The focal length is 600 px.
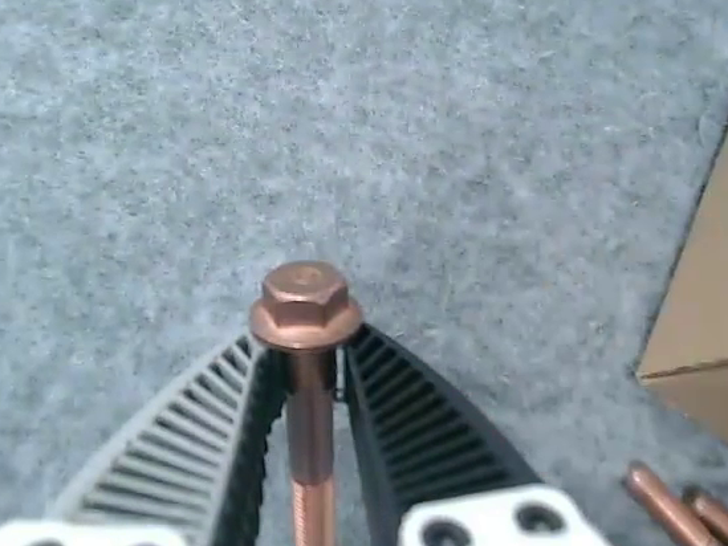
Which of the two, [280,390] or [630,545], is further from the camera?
[630,545]

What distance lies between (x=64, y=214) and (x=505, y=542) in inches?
5.35

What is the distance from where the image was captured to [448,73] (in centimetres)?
19.2

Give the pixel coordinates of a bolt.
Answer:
(310, 420)

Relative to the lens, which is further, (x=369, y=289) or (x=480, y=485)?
(x=369, y=289)

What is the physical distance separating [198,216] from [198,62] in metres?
0.05

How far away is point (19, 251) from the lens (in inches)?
6.02

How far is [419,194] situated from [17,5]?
0.414 feet

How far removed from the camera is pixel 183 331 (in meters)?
0.15

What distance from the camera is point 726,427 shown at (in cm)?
16.9

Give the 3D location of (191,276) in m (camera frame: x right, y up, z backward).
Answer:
(-0.045, -0.001, -0.157)

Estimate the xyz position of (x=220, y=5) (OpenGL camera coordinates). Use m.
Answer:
(-0.043, 0.081, -0.180)

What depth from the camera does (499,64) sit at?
0.20 m

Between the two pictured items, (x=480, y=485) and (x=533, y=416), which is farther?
(x=533, y=416)

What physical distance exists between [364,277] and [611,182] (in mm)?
90

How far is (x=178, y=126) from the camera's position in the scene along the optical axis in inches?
6.55

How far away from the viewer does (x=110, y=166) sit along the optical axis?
0.16 metres

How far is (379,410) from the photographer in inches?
4.01
